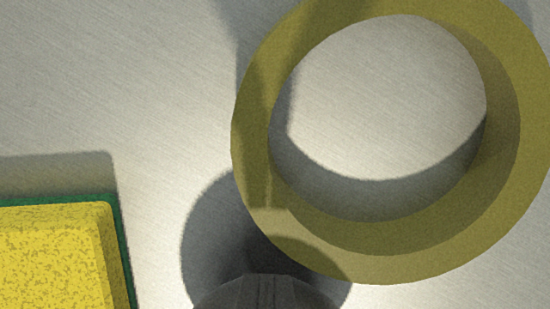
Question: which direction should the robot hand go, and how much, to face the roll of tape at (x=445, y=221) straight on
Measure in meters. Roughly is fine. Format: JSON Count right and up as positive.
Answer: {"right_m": 0.06, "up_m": 0.00}

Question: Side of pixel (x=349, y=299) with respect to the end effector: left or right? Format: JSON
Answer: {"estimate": "right"}

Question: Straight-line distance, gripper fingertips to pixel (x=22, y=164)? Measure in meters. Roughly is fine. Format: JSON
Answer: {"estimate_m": 0.10}

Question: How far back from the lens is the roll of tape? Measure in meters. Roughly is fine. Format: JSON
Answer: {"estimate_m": 0.16}

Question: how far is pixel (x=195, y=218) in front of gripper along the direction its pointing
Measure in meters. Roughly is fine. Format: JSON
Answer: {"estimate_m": 0.05}

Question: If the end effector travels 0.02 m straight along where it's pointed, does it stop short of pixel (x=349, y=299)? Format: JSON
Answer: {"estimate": true}

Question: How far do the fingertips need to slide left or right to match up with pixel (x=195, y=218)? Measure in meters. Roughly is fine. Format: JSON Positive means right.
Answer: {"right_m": -0.03}

